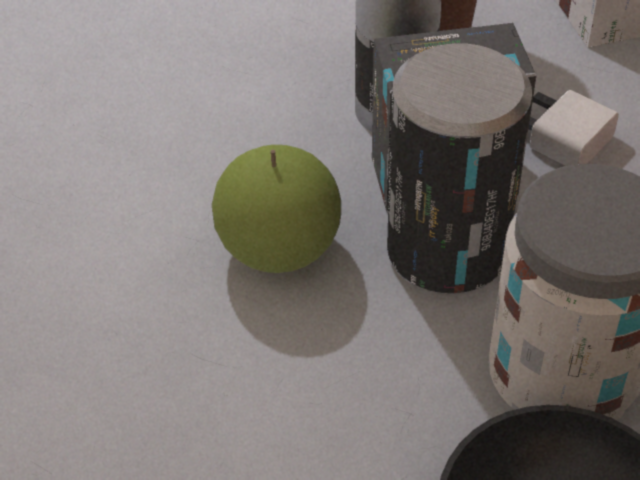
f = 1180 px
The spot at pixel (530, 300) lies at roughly 51.3 centimeters from the camera.
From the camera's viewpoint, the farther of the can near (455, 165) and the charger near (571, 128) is the charger.
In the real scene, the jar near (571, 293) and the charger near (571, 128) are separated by 21.0 centimeters, point to point.
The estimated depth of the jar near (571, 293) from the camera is 49.7 centimeters.
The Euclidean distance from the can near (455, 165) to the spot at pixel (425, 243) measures 6.0 centimeters.
